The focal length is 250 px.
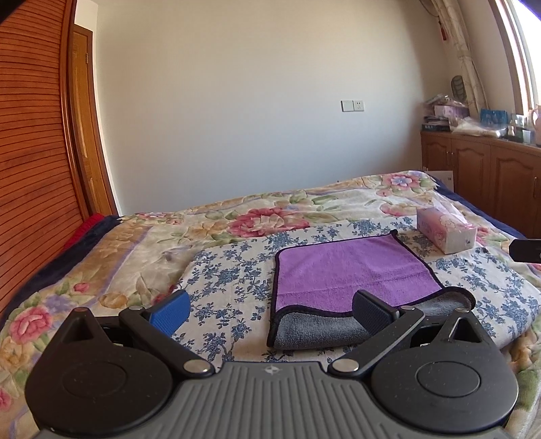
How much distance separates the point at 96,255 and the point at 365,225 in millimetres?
768

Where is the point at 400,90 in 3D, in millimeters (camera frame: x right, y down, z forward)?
(962, -1081, 1494)

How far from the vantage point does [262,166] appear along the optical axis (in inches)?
67.35

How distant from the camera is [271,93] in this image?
151.5 centimetres

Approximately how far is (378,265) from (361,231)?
0.181m

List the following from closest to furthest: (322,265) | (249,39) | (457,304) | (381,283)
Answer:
(457,304)
(381,283)
(322,265)
(249,39)

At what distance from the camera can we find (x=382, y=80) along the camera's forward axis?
1471 millimetres

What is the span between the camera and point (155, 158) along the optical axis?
1.640 metres

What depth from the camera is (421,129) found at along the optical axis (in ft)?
5.236

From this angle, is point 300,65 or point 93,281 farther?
point 300,65

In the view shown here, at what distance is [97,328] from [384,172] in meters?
1.958

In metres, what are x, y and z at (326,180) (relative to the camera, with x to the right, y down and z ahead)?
(0.382, -0.386, 1.756)

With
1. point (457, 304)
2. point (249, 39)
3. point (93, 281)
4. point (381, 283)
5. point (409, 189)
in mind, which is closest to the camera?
point (457, 304)

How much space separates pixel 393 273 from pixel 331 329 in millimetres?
180

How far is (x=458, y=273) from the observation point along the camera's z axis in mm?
361

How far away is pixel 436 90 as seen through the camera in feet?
4.811

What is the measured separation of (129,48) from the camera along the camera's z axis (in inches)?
50.15

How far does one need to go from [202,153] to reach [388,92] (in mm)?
1437

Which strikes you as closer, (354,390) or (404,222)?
(354,390)

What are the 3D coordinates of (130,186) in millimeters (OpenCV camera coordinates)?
(-1106, -370, 1705)

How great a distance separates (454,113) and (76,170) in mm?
2163

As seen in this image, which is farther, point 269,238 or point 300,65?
point 300,65

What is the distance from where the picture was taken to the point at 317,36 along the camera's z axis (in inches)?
53.13
